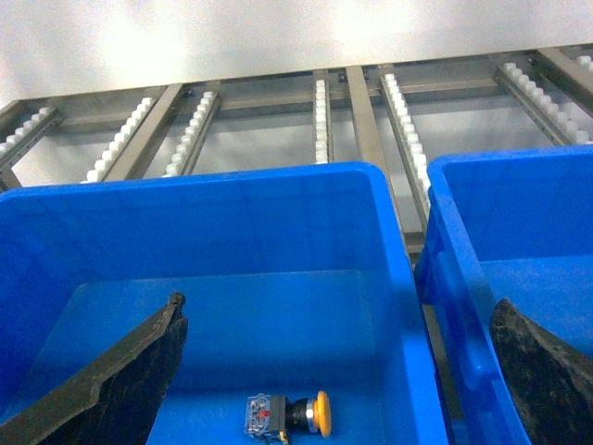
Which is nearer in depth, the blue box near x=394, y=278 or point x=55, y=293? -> the blue box near x=394, y=278
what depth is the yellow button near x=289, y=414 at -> 34.9 centimetres
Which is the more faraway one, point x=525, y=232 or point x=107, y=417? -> point x=525, y=232
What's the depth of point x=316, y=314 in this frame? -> 45.2 centimetres
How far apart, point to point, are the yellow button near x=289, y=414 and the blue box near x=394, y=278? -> 17.1 centimetres
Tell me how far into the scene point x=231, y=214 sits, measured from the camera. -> 42.5 centimetres
